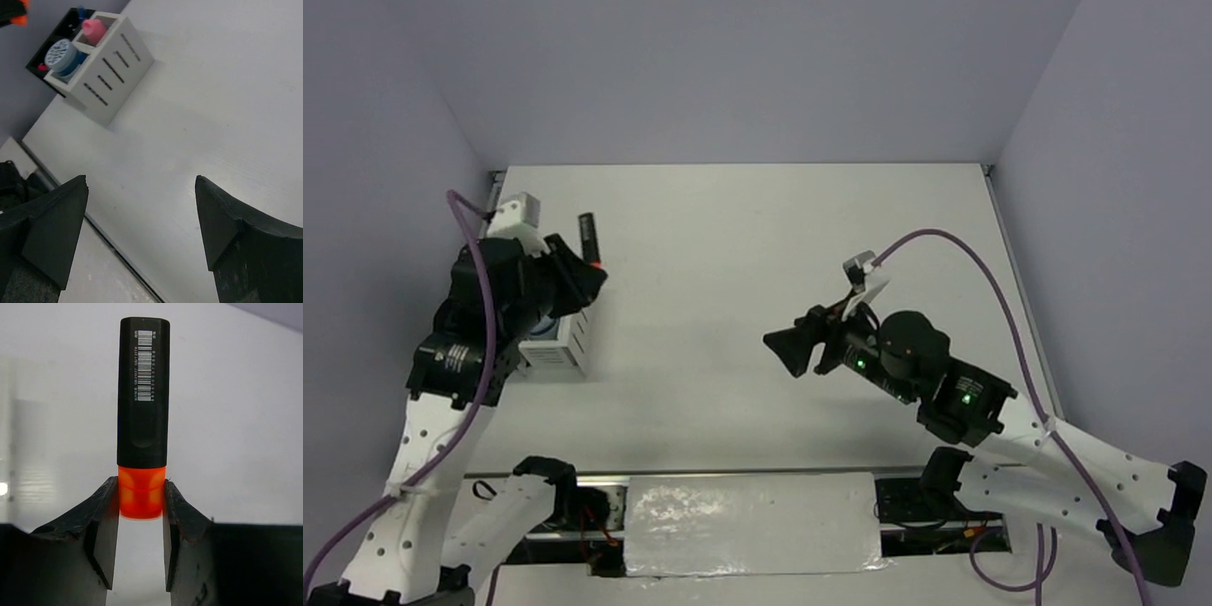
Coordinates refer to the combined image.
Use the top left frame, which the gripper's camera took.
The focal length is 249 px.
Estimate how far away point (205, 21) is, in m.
0.557
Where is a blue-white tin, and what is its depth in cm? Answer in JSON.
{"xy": [60, 53], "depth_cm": 45.8}
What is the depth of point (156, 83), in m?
0.545
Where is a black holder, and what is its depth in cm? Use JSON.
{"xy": [35, 61], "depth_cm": 58.4}
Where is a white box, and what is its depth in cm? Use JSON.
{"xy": [108, 76], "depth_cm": 50.7}
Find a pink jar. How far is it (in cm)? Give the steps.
Pixel: (93, 27)
Edges: (85, 37), (101, 21)
Size in pixels = sqrt((101 - 85)**2 + (37 - 21)**2) = 23 px
True size ~ 4.4 cm
Distance = focal length * true size / size in pixels = 249 * 4.4 / 23 = 47.6 cm
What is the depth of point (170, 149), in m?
0.458
